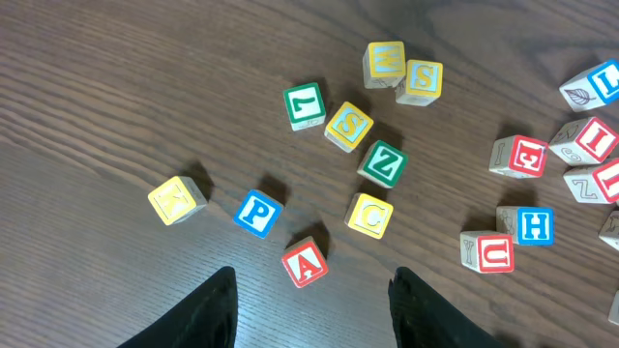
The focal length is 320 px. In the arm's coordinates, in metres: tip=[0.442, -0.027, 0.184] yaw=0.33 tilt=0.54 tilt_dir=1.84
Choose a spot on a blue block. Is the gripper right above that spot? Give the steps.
Blue block: at (261, 209)
Going straight down, the gripper lands at: (301, 228)
Gap right in the picture: about -0.033 m
Gap up in the picture: about 0.018 m
Picture right, in the arm's axes = (cos(yaw), sin(yaw)) = (cos(0.33), sin(0.33)) = (0.946, 0.324)
Picture up, in the arm's axes = (-sin(yaw), cos(yaw)) = (-0.324, 0.946)
Move = gap right * picture right + gap up * picture up = -0.033 * (0.946, 0.324) + 0.018 * (-0.324, 0.946) = (-0.037, 0.006) m
Target = tip + move = (0.442, -0.027) + (-0.037, 0.006) = (0.405, -0.021) m
Distance to move = sqrt((-0.037)^2 + 0.006^2) = 0.037 m
Lined up (within 0.02 m)? 0.037 >= 0.02, so no
